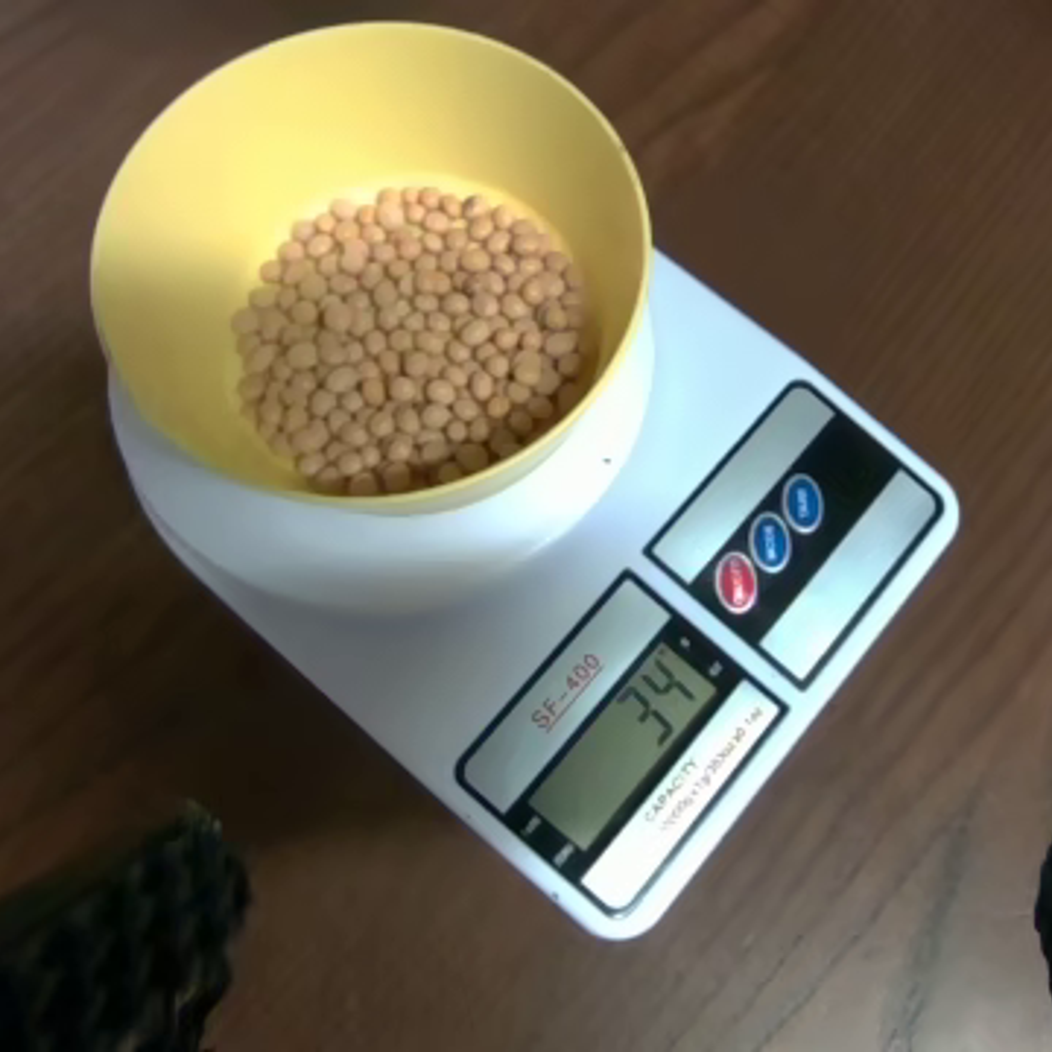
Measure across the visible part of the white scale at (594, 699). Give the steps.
Physical size ≈ 15.0 cm
Edges: (339, 703), (706, 290)
Size in the image = √((706 − 339)² + (703 − 290)²) = 553 px
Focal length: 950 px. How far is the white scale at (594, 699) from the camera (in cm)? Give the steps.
Depth = focal length × physical size ÷ size in the image = 950 × 15.0 ÷ 553 = 25.8 cm
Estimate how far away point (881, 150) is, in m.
0.32
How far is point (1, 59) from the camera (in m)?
0.32
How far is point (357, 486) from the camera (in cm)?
22.4
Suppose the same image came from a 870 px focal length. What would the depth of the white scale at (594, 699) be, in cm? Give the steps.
Depth = focal length × physical size ÷ size in the image = 870 × 15.0 ÷ 553 = 23.6 cm
